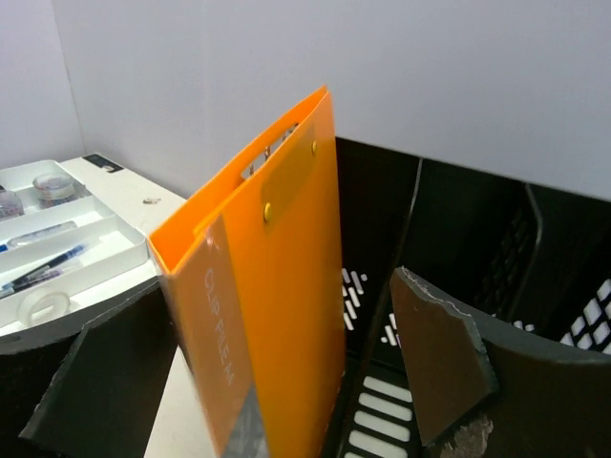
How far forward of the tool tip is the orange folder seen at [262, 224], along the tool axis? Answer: 0.021 m
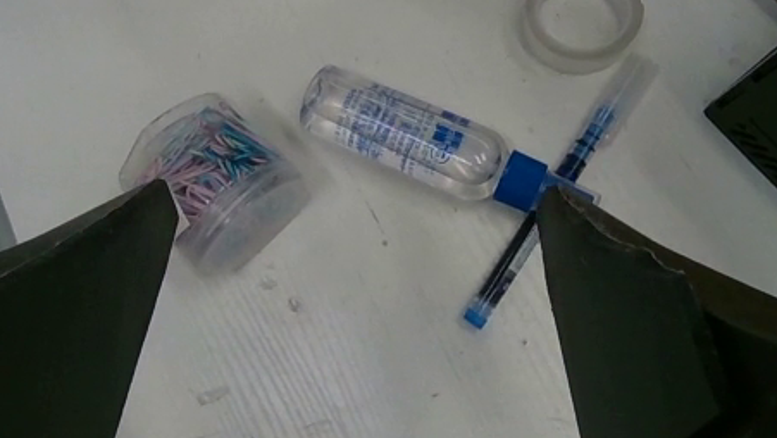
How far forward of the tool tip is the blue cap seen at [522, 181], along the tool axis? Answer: 0.075 m
